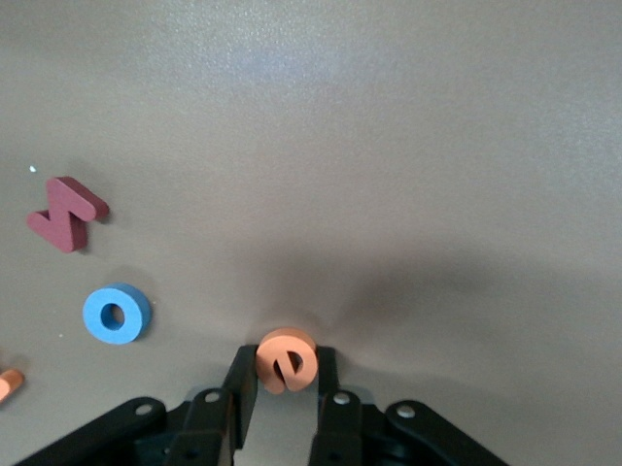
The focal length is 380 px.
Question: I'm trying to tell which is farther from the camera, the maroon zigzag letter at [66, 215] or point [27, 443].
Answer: That would be point [27, 443].

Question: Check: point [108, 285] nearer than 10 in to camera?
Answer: Yes.

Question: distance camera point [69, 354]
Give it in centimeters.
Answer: Point [69, 354] sits about 16.6 cm away.

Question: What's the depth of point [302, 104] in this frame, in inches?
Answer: It's 5.5 in away.

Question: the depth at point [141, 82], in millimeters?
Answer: Around 143 mm.

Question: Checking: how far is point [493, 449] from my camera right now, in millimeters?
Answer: 161 mm.

